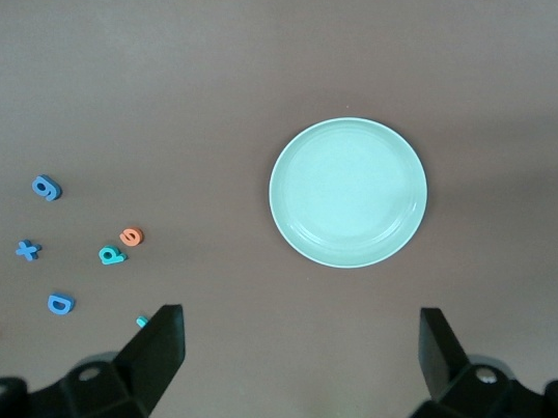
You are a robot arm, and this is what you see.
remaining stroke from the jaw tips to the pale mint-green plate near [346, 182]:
14 inches.
